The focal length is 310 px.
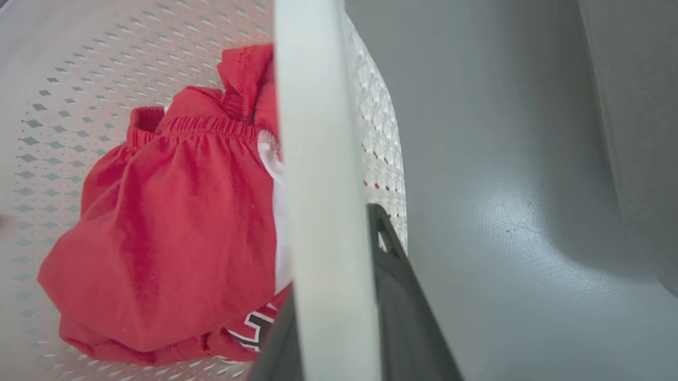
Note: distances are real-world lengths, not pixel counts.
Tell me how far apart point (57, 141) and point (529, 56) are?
0.993 feet

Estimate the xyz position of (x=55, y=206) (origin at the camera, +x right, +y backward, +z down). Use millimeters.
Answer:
(-197, -209, 11)

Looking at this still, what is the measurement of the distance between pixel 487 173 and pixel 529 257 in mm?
53

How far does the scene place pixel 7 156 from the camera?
188 millimetres

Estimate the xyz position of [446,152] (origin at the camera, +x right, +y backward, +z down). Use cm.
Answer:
(6.4, -18.0, -2.3)

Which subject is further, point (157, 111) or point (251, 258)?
point (157, 111)

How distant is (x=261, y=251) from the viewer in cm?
14.5

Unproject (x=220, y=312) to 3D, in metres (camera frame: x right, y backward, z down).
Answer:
(-0.057, -0.147, 0.059)

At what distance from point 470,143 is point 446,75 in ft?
0.145

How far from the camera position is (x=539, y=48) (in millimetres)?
163

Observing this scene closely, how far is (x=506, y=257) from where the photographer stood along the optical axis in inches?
6.61

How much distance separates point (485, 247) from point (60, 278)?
8.97 inches

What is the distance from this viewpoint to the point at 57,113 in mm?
196

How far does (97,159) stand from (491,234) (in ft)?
0.880

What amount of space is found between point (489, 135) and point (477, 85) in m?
0.030

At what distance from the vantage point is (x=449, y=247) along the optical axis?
179mm

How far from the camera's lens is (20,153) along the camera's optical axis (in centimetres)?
19.2

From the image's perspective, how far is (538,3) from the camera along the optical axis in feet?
0.541

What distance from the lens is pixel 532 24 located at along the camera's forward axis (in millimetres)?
165
